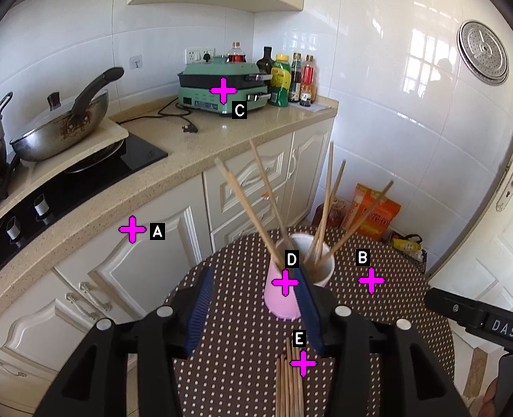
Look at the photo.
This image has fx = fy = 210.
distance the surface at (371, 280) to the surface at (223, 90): 65.0 cm
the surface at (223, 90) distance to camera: 59.4 cm
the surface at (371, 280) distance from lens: 33.3 cm
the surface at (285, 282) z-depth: 22.0 cm
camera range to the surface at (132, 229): 38.4 cm
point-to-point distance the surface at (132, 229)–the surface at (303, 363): 39.5 cm
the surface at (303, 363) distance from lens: 23.0 cm
